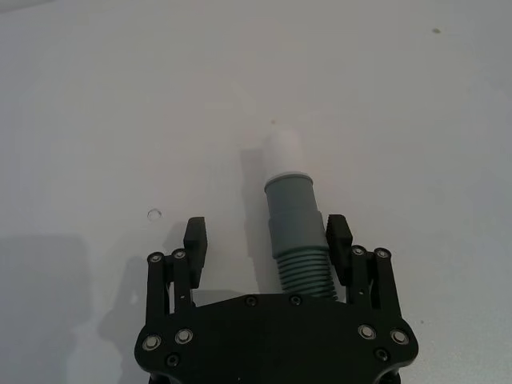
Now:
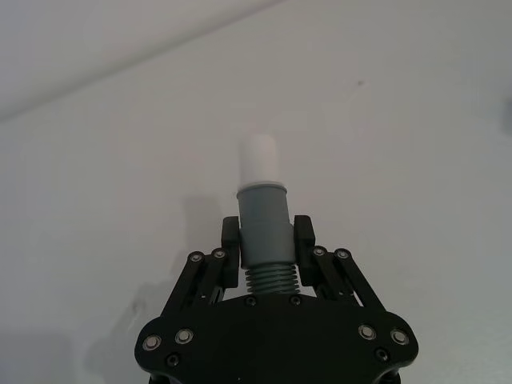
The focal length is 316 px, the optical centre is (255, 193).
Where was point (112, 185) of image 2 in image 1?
[137, 111]
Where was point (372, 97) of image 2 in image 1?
[427, 59]
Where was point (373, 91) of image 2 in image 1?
[429, 54]
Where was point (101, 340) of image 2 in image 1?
[108, 262]
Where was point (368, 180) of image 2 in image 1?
[410, 145]
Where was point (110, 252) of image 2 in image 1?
[127, 178]
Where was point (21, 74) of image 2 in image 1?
out of view
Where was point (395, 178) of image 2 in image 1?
[439, 149]
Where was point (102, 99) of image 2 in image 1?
[136, 22]
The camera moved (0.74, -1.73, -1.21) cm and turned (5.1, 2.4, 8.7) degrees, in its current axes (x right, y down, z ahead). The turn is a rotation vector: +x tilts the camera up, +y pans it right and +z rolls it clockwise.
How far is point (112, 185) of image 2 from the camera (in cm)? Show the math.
Same point in image 1: (137, 111)
Lens distortion: small
With the camera's turn undone = (137, 111) rotated by (-5.1, -2.4, -8.7) degrees = (115, 159)
Disparity in y = 159 − 185 = -26 px
Pixels from centre = 159 − 193 = -34 px
Depth = (focal length × move down − pixels from centre × move ahead) ÷ disparity = (316 × (-1.73) − (-34) × (-1.21)) ÷ (-26) = (-546.68 − 41.14) ÷ (-26) = -587.82 ÷ (-26) = 22.6 cm
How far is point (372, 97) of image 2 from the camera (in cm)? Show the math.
Same point in image 1: (427, 59)
Lens distortion: small
With the camera's turn undone = (427, 59) rotated by (-5.1, -2.4, -8.7) degrees = (386, 71)
Disparity in y = 71 − 97 = -26 px
Pixels from centre = 71 − 193 = -122 px
Depth = (focal length × move down − pixels from centre × move ahead) ÷ disparity = (316 × (-1.73) − (-122) × (-1.21)) ÷ (-26) = (-546.68 − 147.62) ÷ (-26) = -694.3 ÷ (-26) = 26.7 cm
